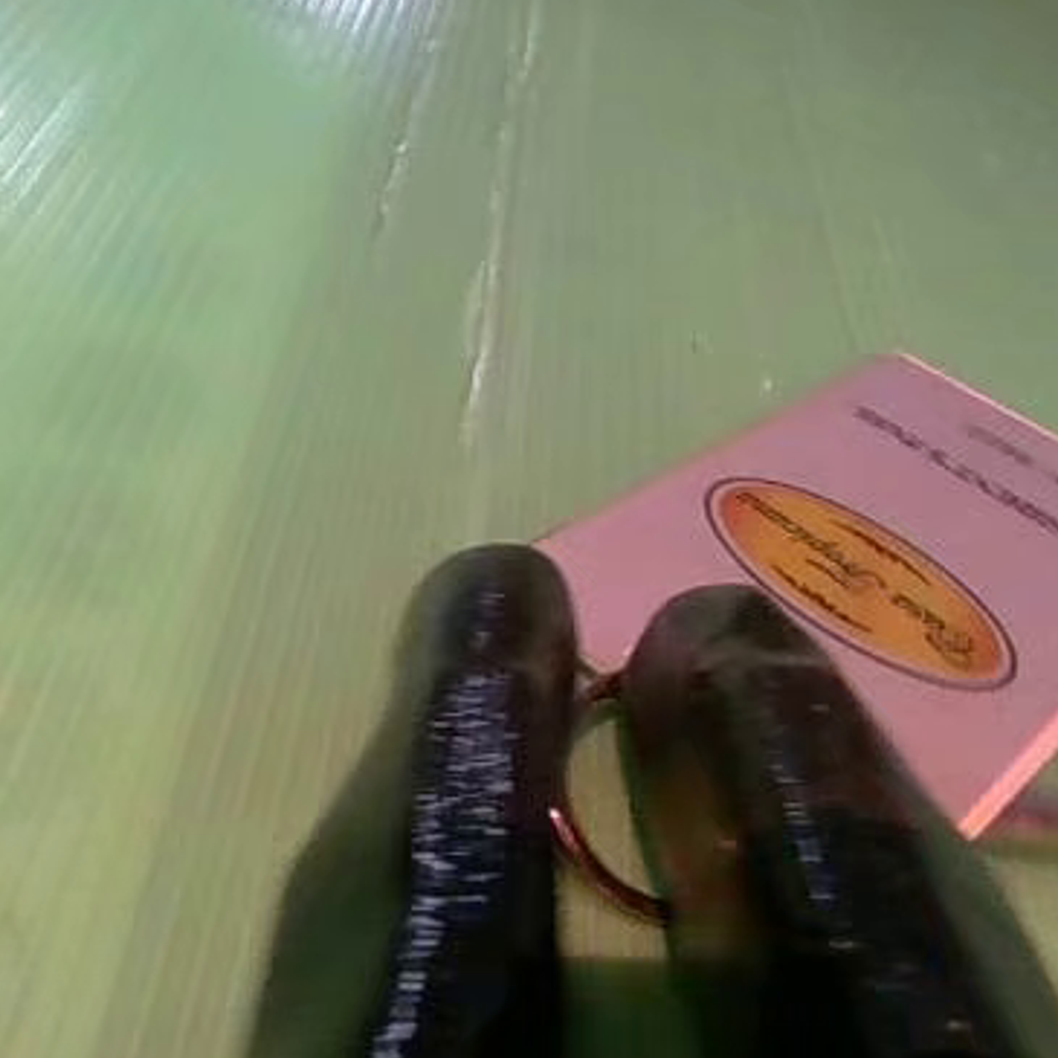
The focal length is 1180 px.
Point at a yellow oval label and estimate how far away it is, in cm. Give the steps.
Position in the image: (815, 555)
Edge pixels: (717, 488), (1004, 679)
Size in the image = sqrt((1004 - 717)^2 + (679 - 488)^2) = 345 px
True size ≈ 3.8 cm
Distance from the camera = focal length * true size / size in the image = 1180 * 3.8 / 345 = 13.0 cm
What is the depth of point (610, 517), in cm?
13.1
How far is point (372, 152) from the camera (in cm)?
19.5
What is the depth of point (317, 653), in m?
0.111
